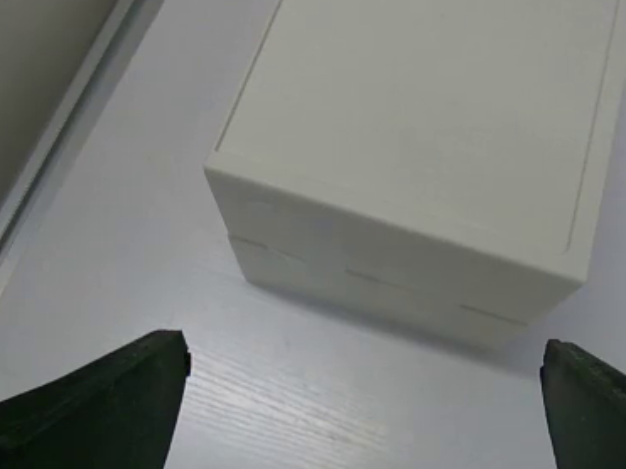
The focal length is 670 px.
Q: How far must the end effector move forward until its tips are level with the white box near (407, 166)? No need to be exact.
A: The white box: 14cm.
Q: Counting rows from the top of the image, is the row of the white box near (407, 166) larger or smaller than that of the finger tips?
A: The row number is smaller for the white box near (407, 166).
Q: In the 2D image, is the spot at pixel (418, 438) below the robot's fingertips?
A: Yes.
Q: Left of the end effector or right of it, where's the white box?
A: Right, I think.
